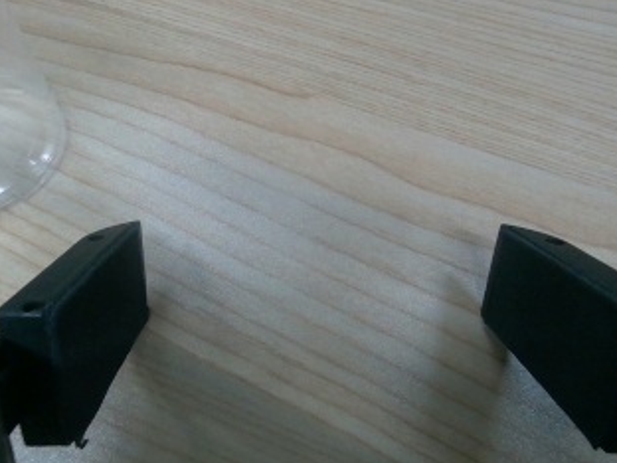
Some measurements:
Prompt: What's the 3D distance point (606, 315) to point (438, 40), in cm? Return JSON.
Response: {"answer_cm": 11.3}

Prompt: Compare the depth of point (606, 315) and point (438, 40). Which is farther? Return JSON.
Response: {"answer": "point (438, 40)"}

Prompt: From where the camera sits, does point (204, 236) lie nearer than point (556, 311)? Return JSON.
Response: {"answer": false}

